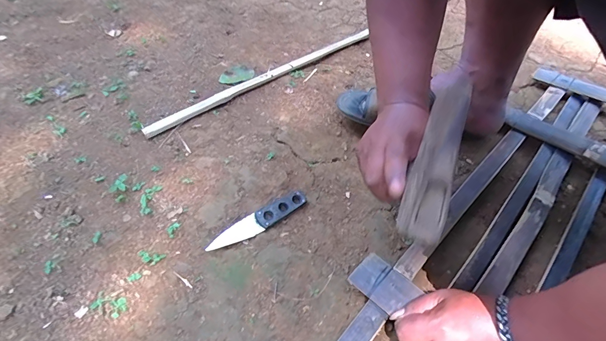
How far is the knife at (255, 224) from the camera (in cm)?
49.0
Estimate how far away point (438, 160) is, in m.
0.26
